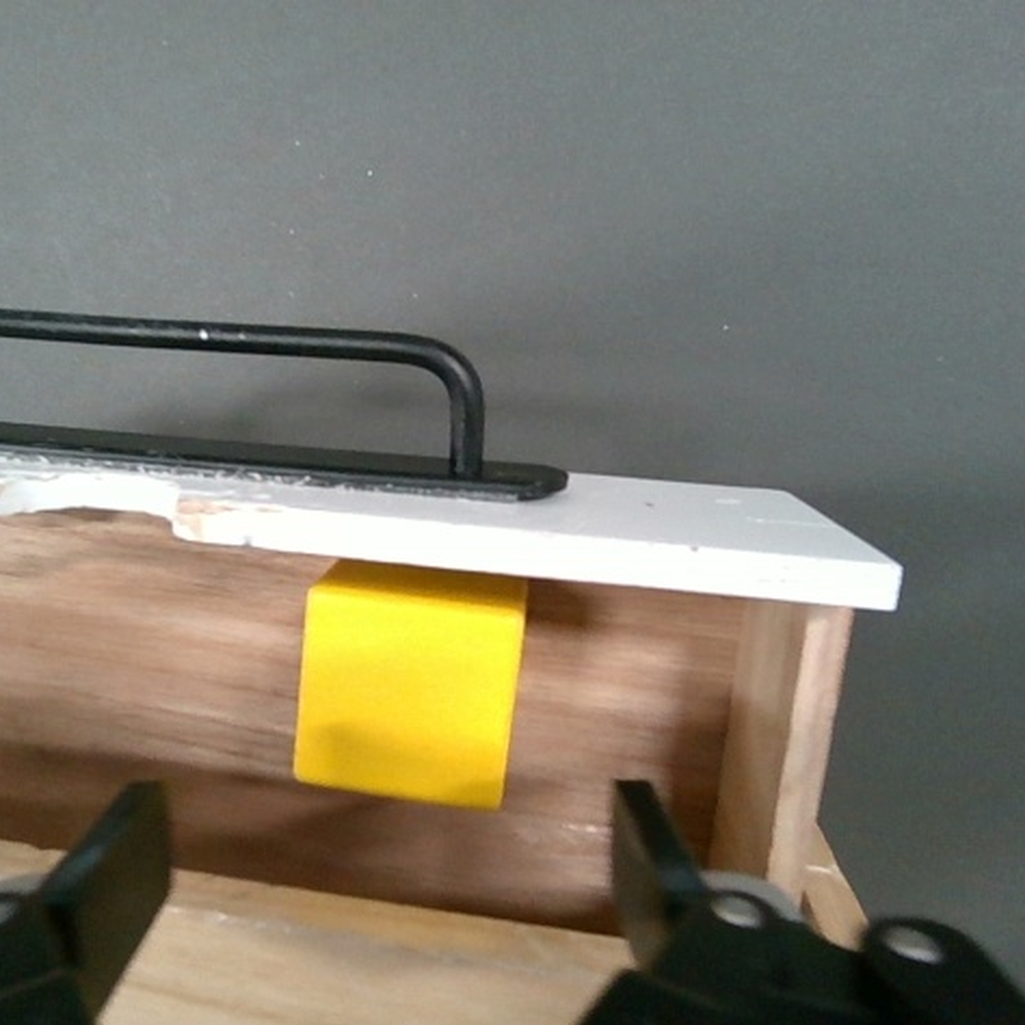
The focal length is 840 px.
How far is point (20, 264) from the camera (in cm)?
34.9
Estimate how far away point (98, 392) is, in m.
0.357
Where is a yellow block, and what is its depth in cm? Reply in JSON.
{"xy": [414, 649], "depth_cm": 18.3}
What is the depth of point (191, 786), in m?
0.248
